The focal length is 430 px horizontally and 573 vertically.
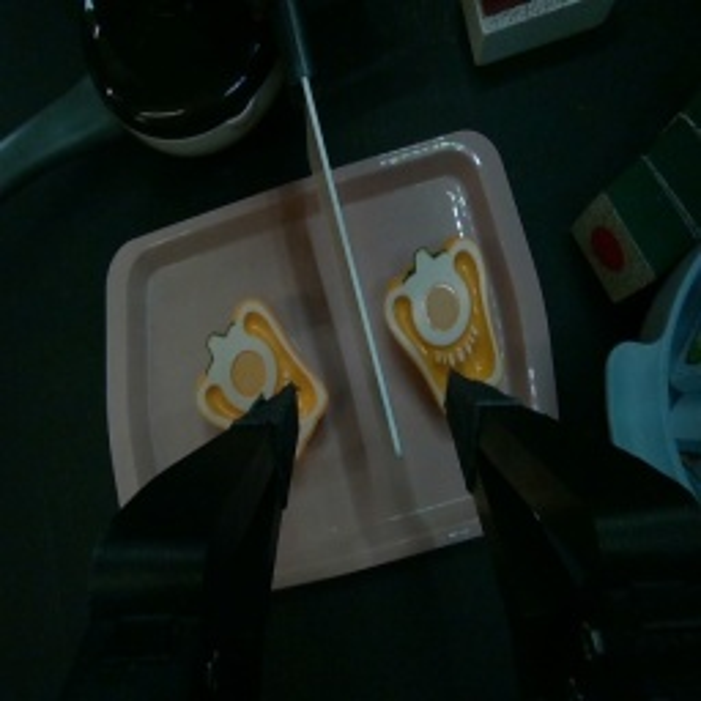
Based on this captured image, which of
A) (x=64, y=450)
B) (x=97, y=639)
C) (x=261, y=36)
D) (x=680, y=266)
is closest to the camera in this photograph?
(x=97, y=639)

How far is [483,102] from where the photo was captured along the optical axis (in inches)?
9.12

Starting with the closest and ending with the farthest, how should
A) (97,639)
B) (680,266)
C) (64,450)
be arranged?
(97,639) → (680,266) → (64,450)

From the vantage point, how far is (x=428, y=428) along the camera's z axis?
8.33 inches

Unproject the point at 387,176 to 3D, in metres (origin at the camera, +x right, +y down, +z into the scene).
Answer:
(0.018, -0.068, 0.228)

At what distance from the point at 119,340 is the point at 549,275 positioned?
226 millimetres

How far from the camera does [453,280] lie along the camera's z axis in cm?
19.6

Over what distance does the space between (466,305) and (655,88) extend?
0.14 metres

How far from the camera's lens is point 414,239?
0.23 meters

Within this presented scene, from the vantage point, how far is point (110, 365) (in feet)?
0.75

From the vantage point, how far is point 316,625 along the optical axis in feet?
0.68

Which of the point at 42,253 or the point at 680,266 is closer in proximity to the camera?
the point at 680,266

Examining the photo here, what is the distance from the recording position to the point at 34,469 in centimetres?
23.3

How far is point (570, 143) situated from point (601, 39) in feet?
0.16

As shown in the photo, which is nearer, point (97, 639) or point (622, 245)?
point (97, 639)

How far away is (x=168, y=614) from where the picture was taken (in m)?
0.07

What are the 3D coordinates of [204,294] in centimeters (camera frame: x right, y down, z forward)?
(-8.2, -2.2, 23.6)

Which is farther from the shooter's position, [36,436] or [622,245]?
[36,436]

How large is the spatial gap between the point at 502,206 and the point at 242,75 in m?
0.14

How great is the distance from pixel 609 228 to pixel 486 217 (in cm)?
5.5

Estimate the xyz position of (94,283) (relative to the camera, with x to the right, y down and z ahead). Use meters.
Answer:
(-0.149, -0.028, 0.245)

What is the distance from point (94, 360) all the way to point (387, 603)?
0.609ft

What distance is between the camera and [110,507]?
225mm
